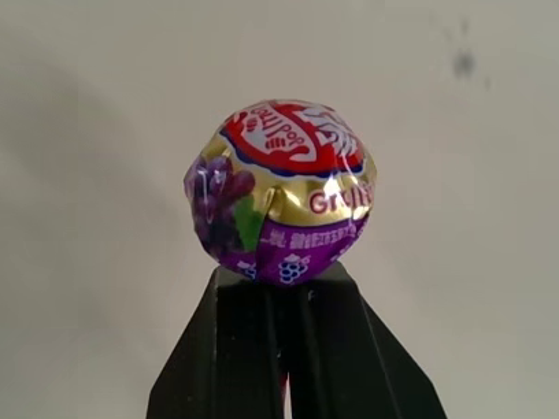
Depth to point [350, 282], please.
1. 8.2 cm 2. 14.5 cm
1.
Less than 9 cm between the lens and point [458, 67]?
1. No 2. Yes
1.
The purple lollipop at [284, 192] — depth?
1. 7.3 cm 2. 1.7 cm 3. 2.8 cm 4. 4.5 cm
1.
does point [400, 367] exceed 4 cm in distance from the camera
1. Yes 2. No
1.
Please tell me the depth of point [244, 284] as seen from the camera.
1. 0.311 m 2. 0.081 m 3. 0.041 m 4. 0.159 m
2.
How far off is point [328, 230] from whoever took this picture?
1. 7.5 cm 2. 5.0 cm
1.
